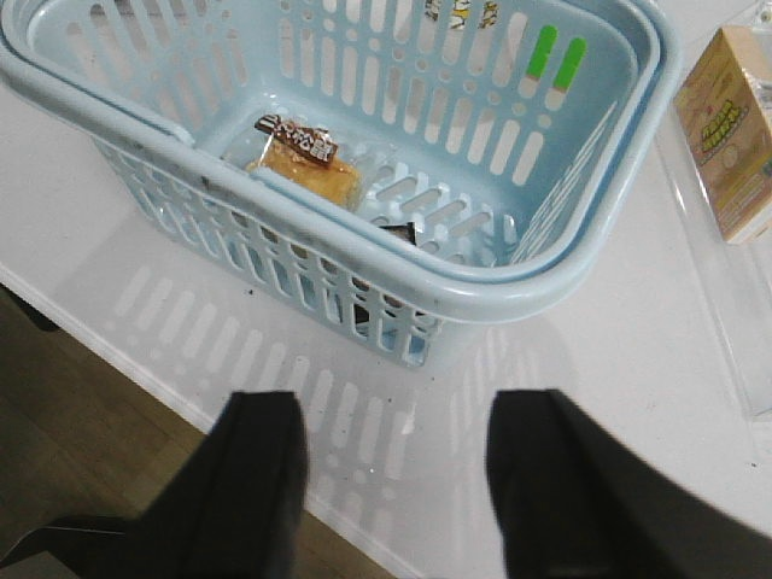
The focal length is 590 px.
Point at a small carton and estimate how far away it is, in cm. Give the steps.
Pixel: (721, 109)
Opposite edges: (723, 27), (723, 238)
Size in the image = 238 - 27 = 211 px
True size ≈ 16.6 cm
Depth = focal length · true size / size in the image = 590 · 16.6 / 211 = 46.4 cm
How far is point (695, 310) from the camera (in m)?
0.445
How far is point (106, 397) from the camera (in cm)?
120.8
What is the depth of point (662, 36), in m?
0.310
